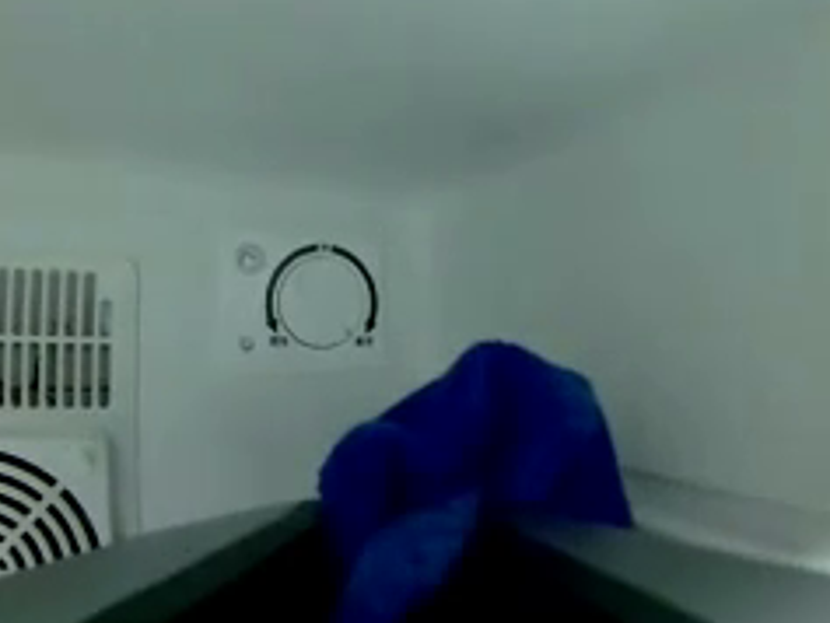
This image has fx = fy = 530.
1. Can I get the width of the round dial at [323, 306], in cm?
4.3 centimetres
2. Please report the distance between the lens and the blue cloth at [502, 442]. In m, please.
0.106 metres
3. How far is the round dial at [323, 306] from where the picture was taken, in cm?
20.2 centimetres
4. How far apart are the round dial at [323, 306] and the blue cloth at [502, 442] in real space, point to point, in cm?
10.8 centimetres
